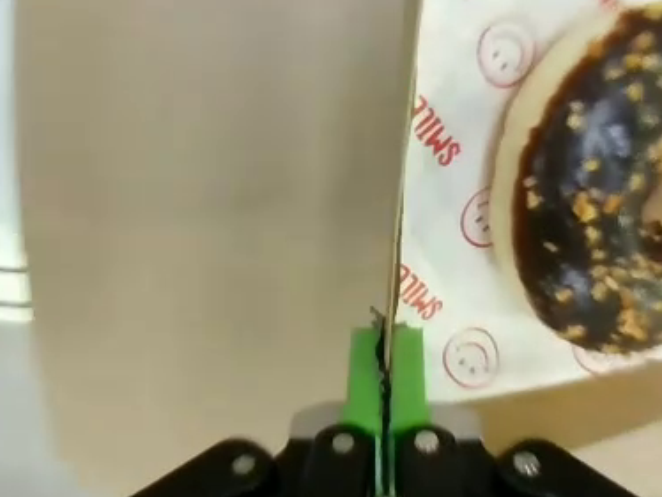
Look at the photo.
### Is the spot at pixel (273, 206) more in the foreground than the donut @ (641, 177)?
Nope

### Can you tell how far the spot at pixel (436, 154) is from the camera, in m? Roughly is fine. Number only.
0.17

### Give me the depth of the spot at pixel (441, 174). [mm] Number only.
170

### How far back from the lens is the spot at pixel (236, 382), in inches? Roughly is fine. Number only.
14

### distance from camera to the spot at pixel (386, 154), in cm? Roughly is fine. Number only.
31

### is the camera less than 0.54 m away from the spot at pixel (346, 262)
Yep

